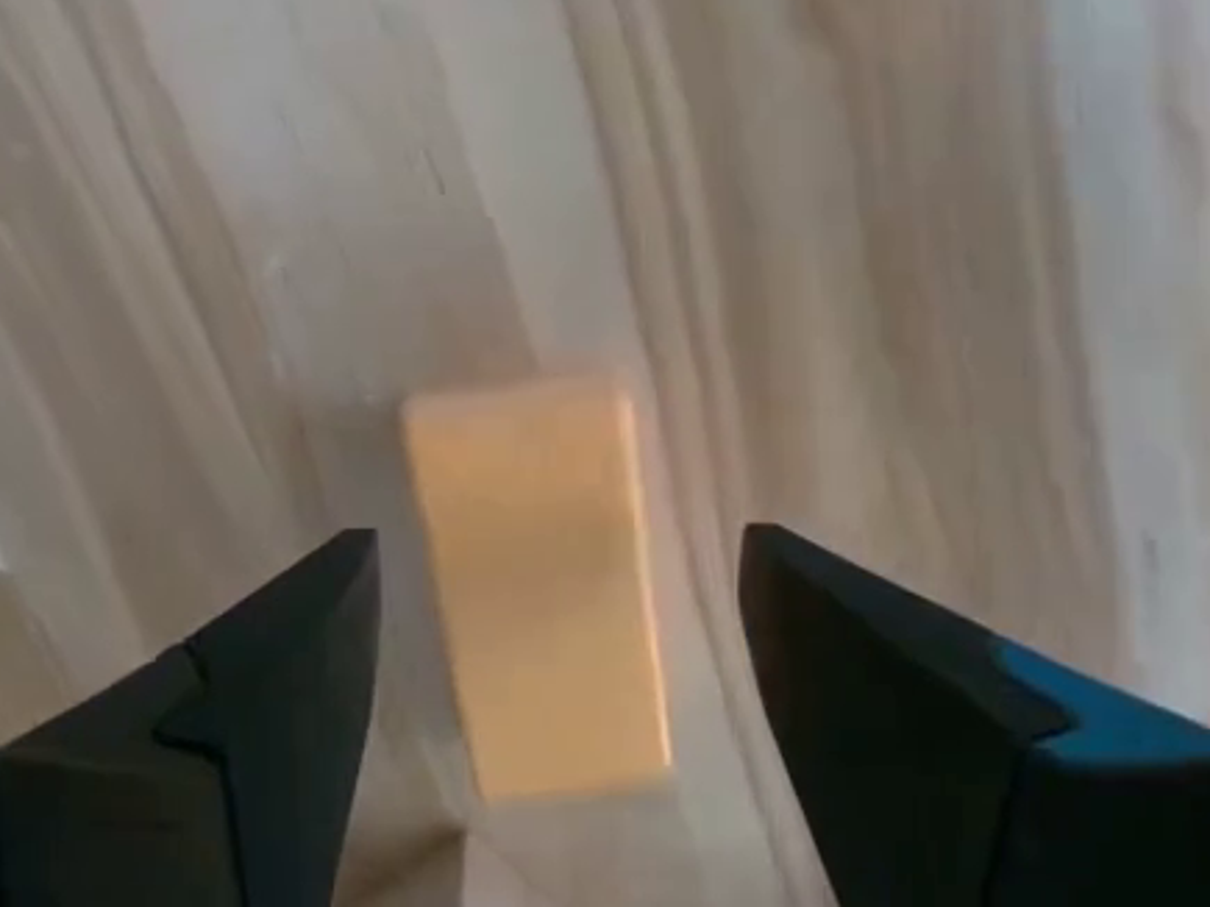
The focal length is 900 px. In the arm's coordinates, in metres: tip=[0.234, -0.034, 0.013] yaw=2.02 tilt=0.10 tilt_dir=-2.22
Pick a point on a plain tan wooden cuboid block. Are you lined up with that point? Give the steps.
Plain tan wooden cuboid block: at (535, 588)
Spot straight below the gripper: (565, 518)
Gap right in the image ≈ -0.004 m
Gap up in the image ≈ -0.010 m
Image right, in the arm's axes = (cos(yaw), sin(yaw)) = (cos(2.02), sin(2.02)) = (-0.434, 0.901)
Image up, in the arm's axes = (-sin(yaw), cos(yaw)) = (-0.901, -0.434)
Move = gap right × image right + gap up × image up = -0.004 × (-0.434, 0.901) + (-0.010) × (-0.901, -0.434) = (0.011, 0.001) m
New position = tip + move = (0.234, -0.034) + (0.011, 0.001) = (0.245, -0.033) m
Length of the move = √(0.011² + 0.001²) = 0.011 m
Lined up (within 0.02 m)? 0.011 < 0.02, so yes
